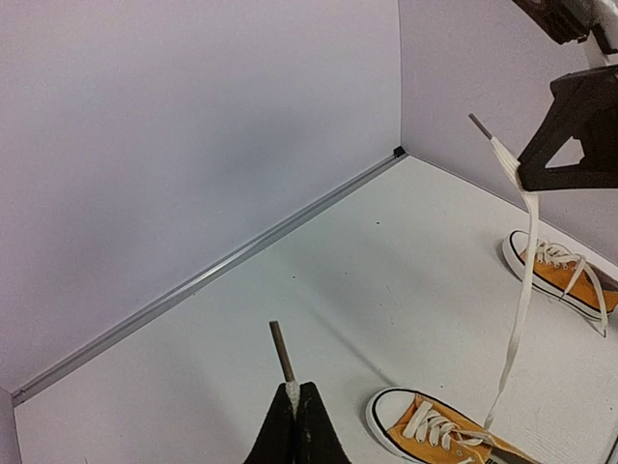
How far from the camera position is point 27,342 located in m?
0.45

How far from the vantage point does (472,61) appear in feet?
1.90

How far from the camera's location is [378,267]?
570 mm

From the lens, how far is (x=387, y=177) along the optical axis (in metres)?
0.76

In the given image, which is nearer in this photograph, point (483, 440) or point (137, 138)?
point (483, 440)

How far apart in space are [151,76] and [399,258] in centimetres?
51.6

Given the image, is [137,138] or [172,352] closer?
[137,138]

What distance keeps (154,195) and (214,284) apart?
0.20 m

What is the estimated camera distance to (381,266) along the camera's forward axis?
0.57 meters

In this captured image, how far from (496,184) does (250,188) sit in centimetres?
56.4

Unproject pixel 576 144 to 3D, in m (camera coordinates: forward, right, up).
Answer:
(0.475, 0.542, 0.160)

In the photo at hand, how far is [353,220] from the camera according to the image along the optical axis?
66.9cm

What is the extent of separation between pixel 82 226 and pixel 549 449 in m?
0.77

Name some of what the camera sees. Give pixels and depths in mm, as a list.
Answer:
- metal strip (213, 276): 623 mm

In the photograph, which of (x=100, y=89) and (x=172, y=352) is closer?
(x=100, y=89)

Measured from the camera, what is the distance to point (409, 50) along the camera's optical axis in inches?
27.15

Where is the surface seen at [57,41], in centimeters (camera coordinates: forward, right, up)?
(31.3, -33.1, 25.1)

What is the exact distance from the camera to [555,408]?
318 millimetres
